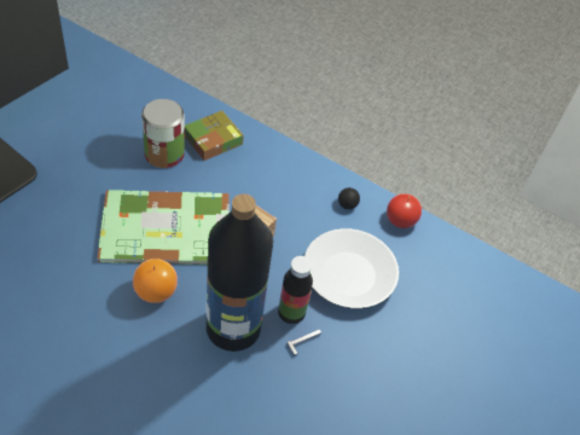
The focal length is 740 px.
Relative to the bottle at x=237, y=276, how far back does the book at x=158, y=226 sit? (Unit: cm) Tell me briefly.
Around 29 cm deeper.
Relative to the point at x=233, y=251, how far back does the can at x=163, y=133 sit? (Unit: cm) Tell me briefly.
Around 33 cm deeper.
Relative to the point at x=116, y=429, how far back does the point at x=202, y=148 sit? (Unit: cm) Tell me briefly.
Around 32 cm deeper.
Is the plate at x=352, y=267 at less than 51 cm from the camera? True or false?
False
Say the depth of the point at x=343, y=189. (Unit: cm) Tell me briefly.
Approximately 134 cm.
